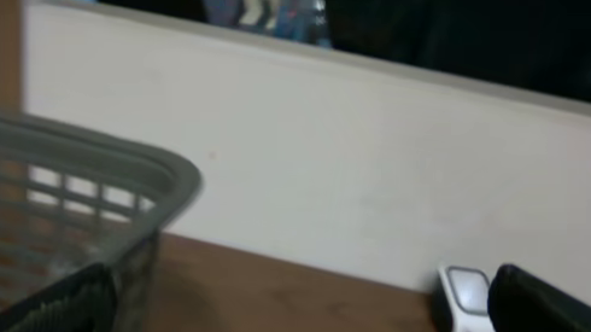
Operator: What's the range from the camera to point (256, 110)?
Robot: 0.652 m
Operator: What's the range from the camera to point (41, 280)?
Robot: 0.361 m
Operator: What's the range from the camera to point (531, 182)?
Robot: 0.645 m
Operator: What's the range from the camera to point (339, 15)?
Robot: 0.631 m
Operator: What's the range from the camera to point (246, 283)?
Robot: 0.636 m
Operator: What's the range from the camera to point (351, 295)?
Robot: 0.657 m
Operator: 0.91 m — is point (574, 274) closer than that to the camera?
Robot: yes
